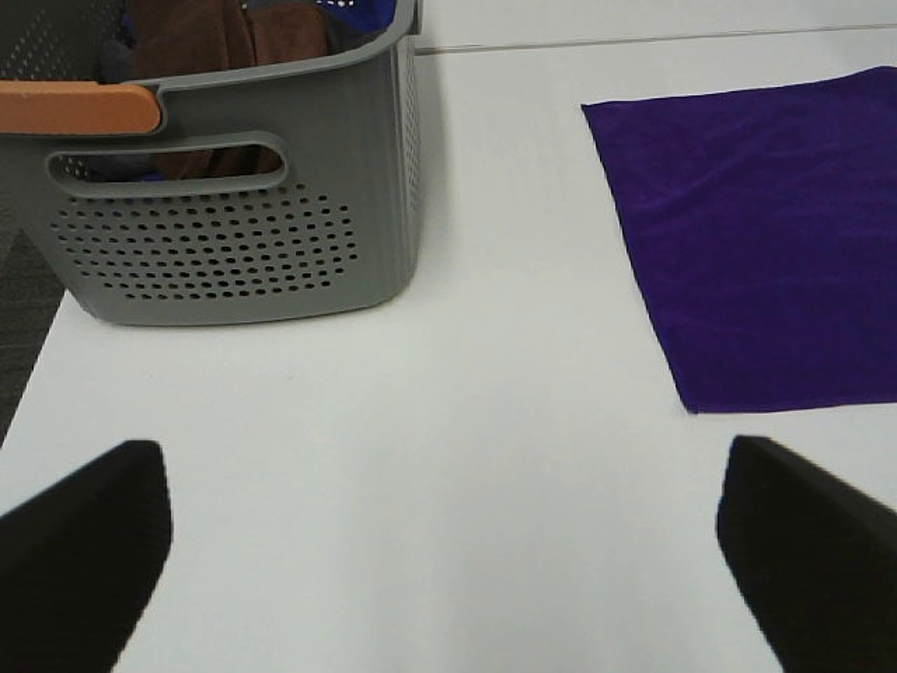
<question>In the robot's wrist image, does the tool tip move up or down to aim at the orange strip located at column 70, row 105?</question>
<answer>Shift up, then it points at the orange strip located at column 70, row 105.</answer>
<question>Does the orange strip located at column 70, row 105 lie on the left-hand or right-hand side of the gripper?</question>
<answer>Confirmed: left.</answer>
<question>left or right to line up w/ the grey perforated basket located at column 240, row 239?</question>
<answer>The grey perforated basket located at column 240, row 239? left.</answer>
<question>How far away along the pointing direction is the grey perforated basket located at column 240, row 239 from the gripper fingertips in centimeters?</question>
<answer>28.9 centimeters from the fingertips.</answer>
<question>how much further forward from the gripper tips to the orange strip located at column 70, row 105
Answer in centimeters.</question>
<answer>About 23.0 centimeters along the axis.</answer>
